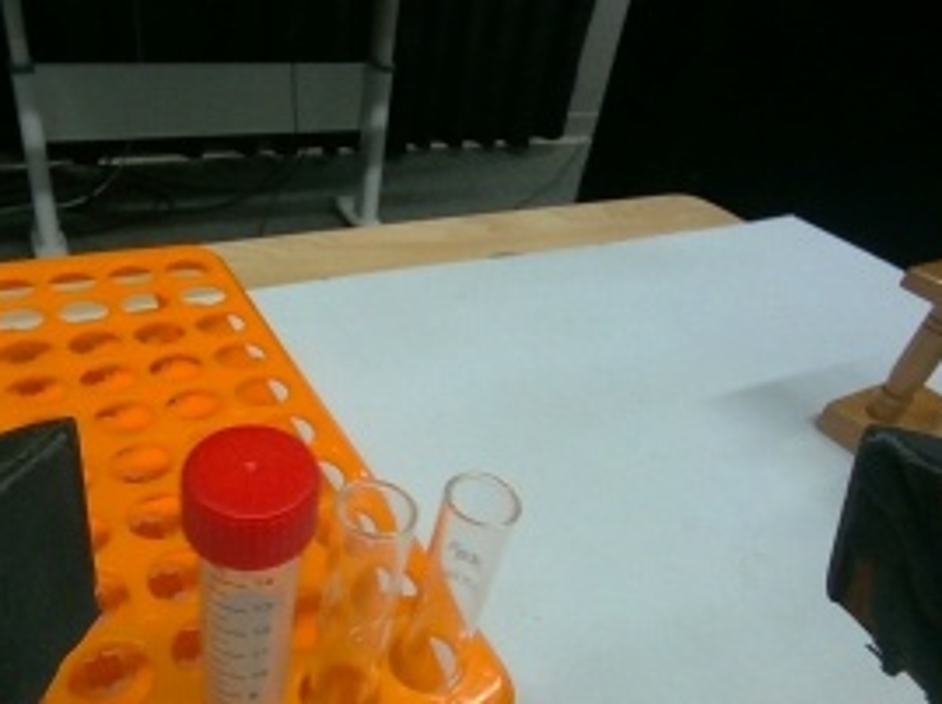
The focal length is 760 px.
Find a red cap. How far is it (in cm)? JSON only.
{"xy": [250, 474], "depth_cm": 11.1}
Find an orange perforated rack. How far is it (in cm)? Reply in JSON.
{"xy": [117, 341], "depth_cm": 27.1}
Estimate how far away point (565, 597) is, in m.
0.26
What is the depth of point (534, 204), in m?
2.15
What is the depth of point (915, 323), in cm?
46.7
